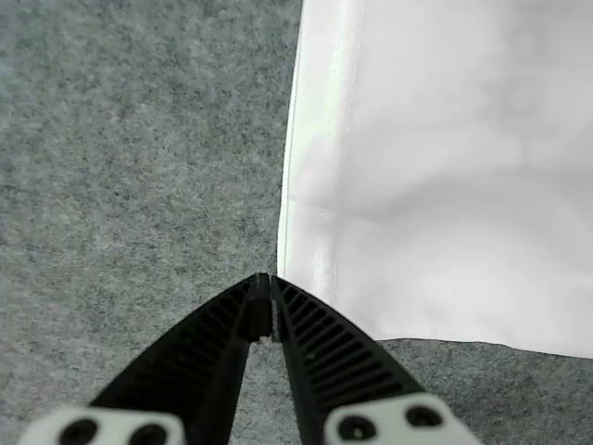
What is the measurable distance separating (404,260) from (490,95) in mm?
70

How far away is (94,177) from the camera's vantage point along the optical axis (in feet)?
0.53

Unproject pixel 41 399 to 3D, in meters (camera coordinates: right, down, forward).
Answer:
(-0.122, 0.091, 0.210)

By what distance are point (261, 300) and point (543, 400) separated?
0.18 m

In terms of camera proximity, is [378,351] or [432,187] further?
[432,187]

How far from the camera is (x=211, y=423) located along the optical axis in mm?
77

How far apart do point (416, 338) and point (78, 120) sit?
0.548 ft

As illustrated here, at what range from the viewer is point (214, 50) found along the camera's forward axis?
0.14 metres

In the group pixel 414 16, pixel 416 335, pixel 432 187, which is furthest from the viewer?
pixel 416 335

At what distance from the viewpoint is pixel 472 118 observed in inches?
5.91

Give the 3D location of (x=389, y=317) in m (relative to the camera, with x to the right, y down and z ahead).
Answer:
(0.046, 0.045, 0.187)

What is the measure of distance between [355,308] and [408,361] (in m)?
0.04

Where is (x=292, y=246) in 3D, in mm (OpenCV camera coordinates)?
(3, 12, 172)

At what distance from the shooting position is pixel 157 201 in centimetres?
16.5

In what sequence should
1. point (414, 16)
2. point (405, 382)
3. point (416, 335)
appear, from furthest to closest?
point (416, 335), point (414, 16), point (405, 382)

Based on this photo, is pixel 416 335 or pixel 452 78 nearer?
pixel 452 78

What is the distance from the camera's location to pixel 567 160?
0.16 metres

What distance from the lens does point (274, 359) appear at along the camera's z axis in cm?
19.7

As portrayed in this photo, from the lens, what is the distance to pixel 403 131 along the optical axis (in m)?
0.15

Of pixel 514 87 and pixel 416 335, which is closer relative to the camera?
pixel 514 87

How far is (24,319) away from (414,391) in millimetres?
179

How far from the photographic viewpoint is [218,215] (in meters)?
0.17

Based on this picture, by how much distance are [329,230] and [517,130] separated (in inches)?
3.04
